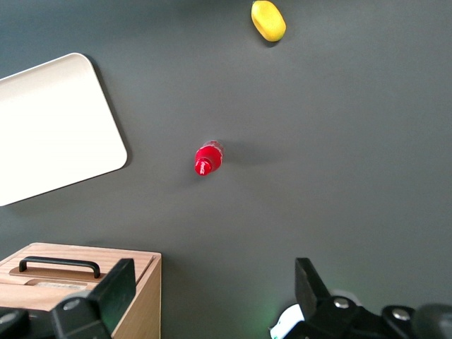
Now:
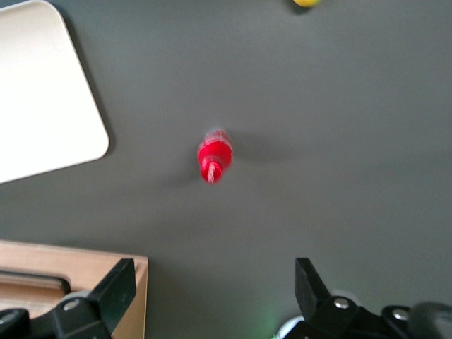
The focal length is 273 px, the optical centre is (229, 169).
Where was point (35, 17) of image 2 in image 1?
[72, 65]
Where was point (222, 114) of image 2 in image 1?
[215, 128]
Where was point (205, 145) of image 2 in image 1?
[199, 149]
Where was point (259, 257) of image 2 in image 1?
[255, 248]
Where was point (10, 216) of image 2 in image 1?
[51, 220]
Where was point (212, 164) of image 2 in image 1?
[203, 162]
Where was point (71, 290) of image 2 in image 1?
[99, 276]
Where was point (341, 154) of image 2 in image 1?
[316, 155]
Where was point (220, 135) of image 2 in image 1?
[213, 143]
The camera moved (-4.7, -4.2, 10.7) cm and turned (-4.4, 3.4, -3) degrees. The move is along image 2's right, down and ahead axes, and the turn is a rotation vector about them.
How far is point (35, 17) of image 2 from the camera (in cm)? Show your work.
In image 1: (72, 65)
Lens distortion: small
With the camera's turn undone = (72, 65) rotated by (4.4, -3.4, 3) degrees = (50, 26)
Shift in x = 50 - 35 = 15 px
Pixels from centre = 50 - 229 = -179 px
Depth = (focal length · move right - pixels from centre · move ahead) / shift = (273 · (-4.7) - (-179) · 10.7) / 15 = (-1283.1 - (-1915.3)) / 15 = 632.2 / 15 = 42.1 cm
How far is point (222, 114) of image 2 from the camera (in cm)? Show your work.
In image 1: (215, 128)
Lens distortion: small
With the camera's turn undone = (215, 128) rotated by (4.4, -3.4, 3) degrees = (201, 105)
Shift in x = 201 - 222 = -21 px
Pixels from centre = 201 - 229 = -28 px
Depth = (focal length · move right - pixels from centre · move ahead) / shift = (273 · (-4.7) - (-28) · 10.7) / (-21) = (-1283.1 - (-299.6)) / (-21) = -983.5 / (-21) = 46.8 cm
